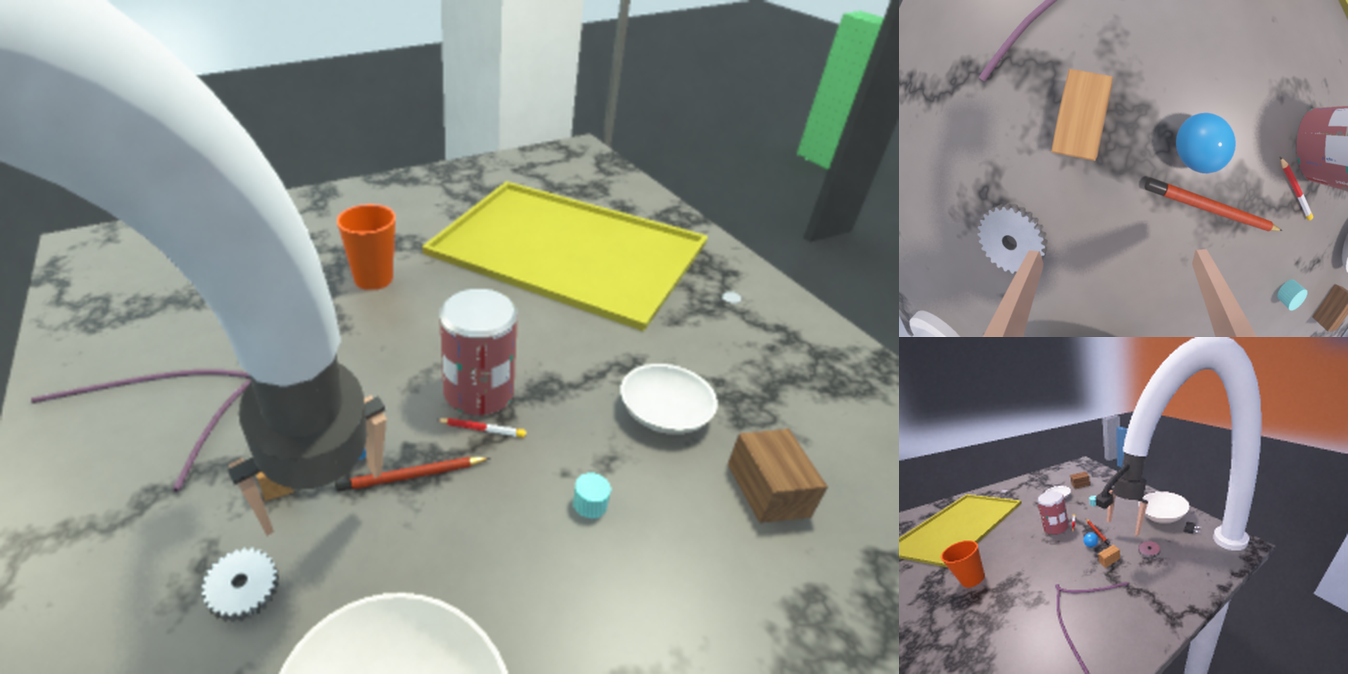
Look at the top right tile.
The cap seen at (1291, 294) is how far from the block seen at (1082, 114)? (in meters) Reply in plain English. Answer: The direct distance between the block seen at (1082, 114) and the cap seen at (1291, 294) works out to 0.273 meters.
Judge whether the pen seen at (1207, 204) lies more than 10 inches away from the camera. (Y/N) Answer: N.
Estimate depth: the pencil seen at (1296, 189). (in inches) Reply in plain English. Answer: The pencil seen at (1296, 189) sits 6.6 inches from the camera.
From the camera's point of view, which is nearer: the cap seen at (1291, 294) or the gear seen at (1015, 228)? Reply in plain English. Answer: Of the cap seen at (1291, 294) and the gear seen at (1015, 228), the shallower in depth is the gear.
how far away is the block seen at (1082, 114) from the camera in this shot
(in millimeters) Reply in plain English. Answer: In camera coordinates, the block seen at (1082, 114) has a depth of 121 millimeters.
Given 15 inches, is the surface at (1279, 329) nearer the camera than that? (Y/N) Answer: Y.
